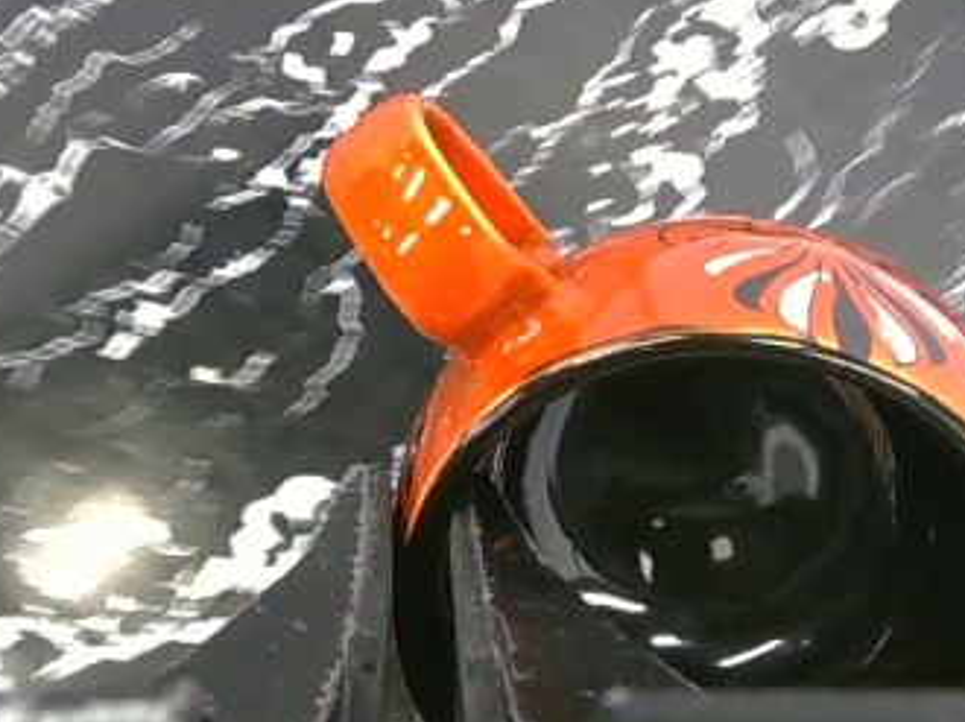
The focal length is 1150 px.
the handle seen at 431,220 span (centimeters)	2.7
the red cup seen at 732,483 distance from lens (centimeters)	15.8
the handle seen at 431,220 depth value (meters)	0.121
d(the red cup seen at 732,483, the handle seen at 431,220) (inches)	2.5
